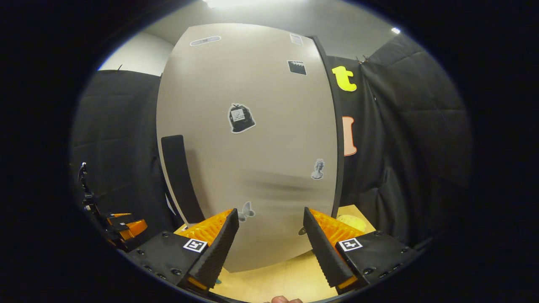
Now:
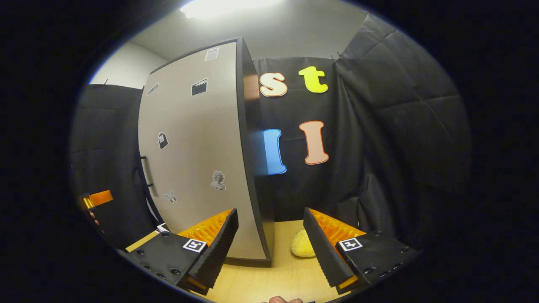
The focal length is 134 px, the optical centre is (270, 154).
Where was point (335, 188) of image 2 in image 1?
[359, 179]
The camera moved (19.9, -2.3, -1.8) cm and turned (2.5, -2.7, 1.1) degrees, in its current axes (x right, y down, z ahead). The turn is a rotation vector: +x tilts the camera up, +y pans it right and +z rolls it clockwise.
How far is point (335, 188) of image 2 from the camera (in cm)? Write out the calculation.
In image 1: (359, 179)
Lens distortion: too large to triangulate
Estimated depth ~ 61.7 cm
